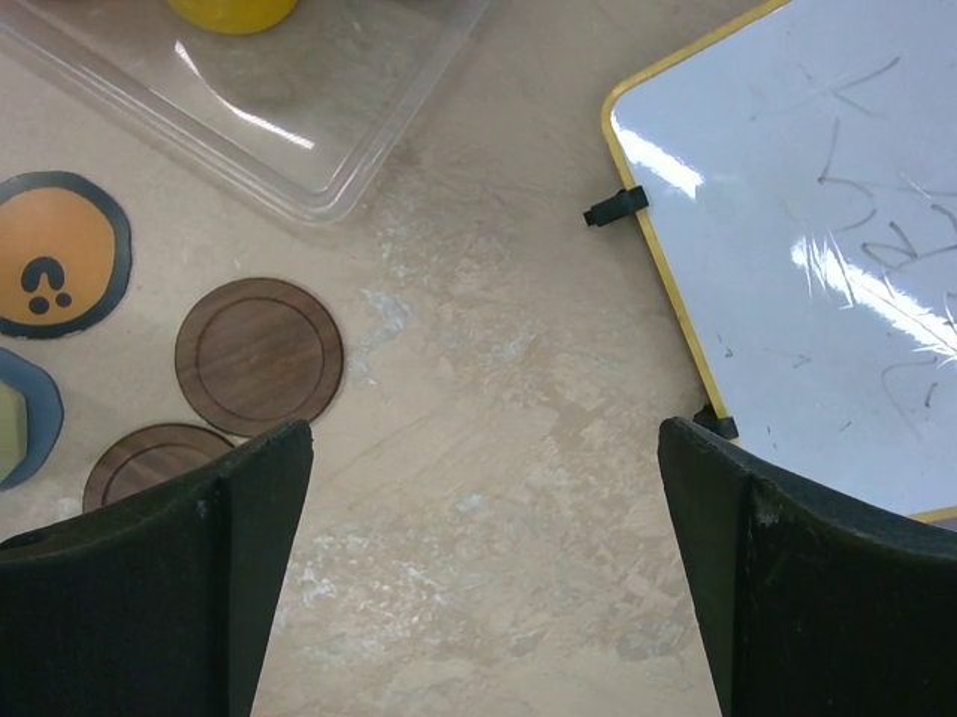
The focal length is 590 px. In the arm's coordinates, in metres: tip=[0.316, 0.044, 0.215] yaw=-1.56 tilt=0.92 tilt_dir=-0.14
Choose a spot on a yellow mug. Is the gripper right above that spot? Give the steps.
Yellow mug: at (231, 23)
Where the gripper would land: (422, 396)
Offset right in the image ≈ -0.102 m
Offset up in the image ≈ 0.201 m
Image right, in the arm's axes = (cos(yaw), sin(yaw)) = (cos(-1.56), sin(-1.56)) = (0.011, -1.000)
Image up, in the arm's axes = (-sin(yaw), cos(yaw)) = (1.000, 0.011)
Move = offset right · image right + offset up · image up = -0.102 · (0.011, -1.000) + 0.201 · (1.000, 0.011) = (0.200, 0.104) m
Target = tip + move = (0.316, 0.044) + (0.200, 0.104) = (0.516, 0.148) m
Distance to move = √(0.200² + 0.104²) = 0.225 m
Lined up (within 0.02 m)? 0.225 ≥ 0.02, so no
